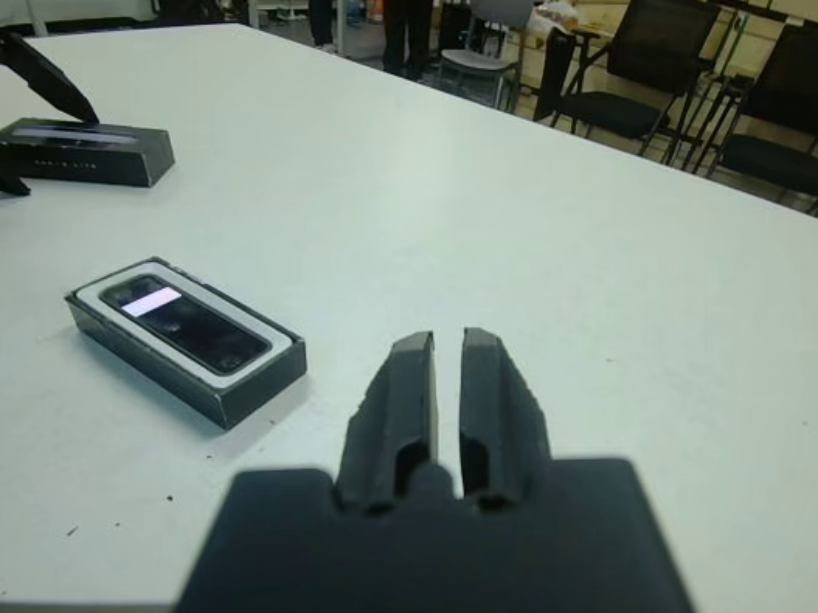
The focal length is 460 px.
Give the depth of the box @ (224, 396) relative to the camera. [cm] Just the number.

18.5

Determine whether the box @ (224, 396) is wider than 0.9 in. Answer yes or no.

yes

